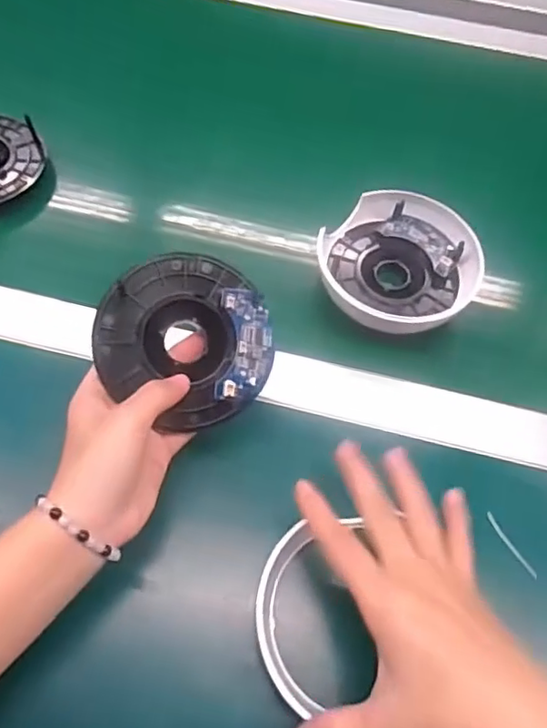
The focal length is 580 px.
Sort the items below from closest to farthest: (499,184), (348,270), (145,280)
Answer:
(145,280) < (348,270) < (499,184)

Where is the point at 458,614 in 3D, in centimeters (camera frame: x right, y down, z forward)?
(8.3, 11.3, 26.3)

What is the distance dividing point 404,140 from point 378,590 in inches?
40.93

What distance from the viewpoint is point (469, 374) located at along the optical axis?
1.23m

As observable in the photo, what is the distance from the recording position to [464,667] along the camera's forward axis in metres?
0.25

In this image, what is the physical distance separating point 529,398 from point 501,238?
31.5 cm

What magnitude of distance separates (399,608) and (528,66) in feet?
3.38

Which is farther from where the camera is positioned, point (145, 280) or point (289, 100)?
point (289, 100)

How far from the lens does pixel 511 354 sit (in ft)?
3.78

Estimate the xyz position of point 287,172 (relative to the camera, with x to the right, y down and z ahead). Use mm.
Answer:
(29, -401, 1215)

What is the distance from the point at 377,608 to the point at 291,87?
1.08m

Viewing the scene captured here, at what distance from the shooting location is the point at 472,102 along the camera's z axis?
1060mm

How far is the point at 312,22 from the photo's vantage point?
1063 mm

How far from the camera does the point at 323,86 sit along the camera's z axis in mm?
1128

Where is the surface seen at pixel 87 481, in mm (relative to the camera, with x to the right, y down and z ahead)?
(-93, 59, 290)

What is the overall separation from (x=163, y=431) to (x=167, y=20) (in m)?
0.96

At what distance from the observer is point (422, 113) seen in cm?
110.3

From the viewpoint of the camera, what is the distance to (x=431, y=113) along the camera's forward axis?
109.7cm

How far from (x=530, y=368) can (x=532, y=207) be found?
30.3 centimetres

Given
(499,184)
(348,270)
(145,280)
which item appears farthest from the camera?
(499,184)

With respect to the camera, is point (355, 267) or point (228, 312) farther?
point (355, 267)

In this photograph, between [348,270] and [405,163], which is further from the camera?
[405,163]

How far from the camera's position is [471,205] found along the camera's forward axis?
1.13 meters
